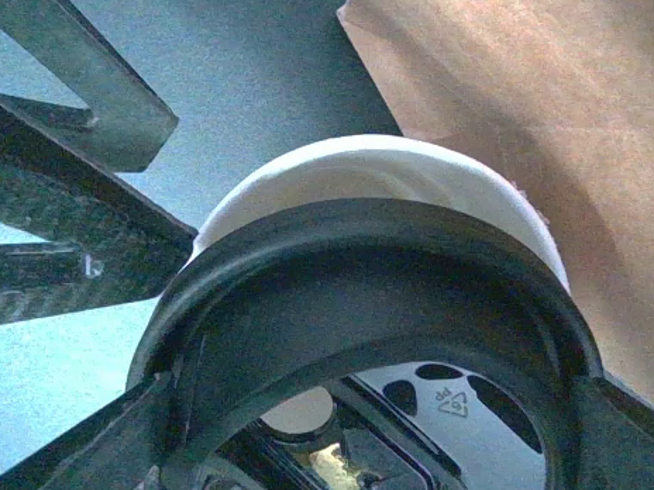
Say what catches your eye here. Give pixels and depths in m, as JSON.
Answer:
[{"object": "held lid", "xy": [364, 242], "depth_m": 0.085}]

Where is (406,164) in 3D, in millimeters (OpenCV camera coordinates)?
(16, -16, 109)

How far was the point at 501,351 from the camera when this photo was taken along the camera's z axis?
0.262 feet

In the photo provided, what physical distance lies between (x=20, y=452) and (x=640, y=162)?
0.819 feet

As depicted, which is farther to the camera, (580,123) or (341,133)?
(341,133)

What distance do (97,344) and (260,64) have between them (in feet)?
0.424

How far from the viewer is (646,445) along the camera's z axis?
72mm

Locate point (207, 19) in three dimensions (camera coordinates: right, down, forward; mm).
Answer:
(-45, -86, 207)

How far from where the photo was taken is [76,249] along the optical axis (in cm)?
9.0

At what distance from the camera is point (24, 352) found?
8.96 inches

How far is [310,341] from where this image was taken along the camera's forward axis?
7.9 cm

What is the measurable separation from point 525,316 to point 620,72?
0.140ft

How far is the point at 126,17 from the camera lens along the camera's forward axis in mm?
205

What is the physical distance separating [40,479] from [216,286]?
3.5cm

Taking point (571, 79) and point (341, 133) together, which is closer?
point (571, 79)

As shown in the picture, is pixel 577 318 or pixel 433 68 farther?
pixel 433 68

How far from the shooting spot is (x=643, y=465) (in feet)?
0.240

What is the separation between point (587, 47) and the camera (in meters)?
0.087
